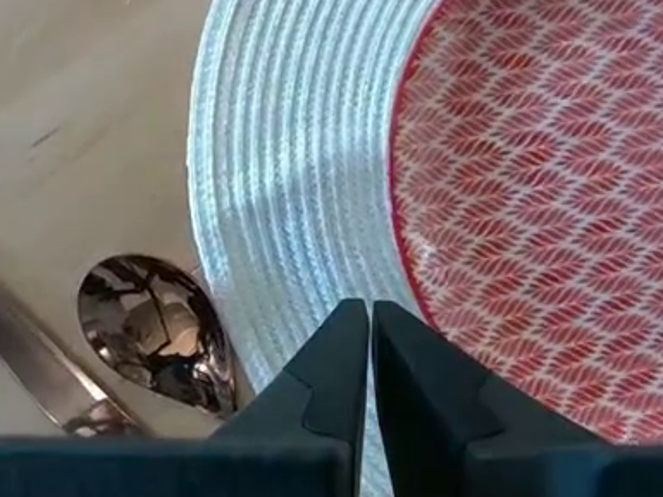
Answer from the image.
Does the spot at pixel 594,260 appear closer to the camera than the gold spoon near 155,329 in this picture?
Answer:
No
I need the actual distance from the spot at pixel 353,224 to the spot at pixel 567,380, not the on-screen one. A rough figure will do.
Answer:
approx 94 mm
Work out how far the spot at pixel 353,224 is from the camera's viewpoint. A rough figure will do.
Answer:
Close to 204 mm.
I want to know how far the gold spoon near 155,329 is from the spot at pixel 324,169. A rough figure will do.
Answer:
I'd say 80 mm.
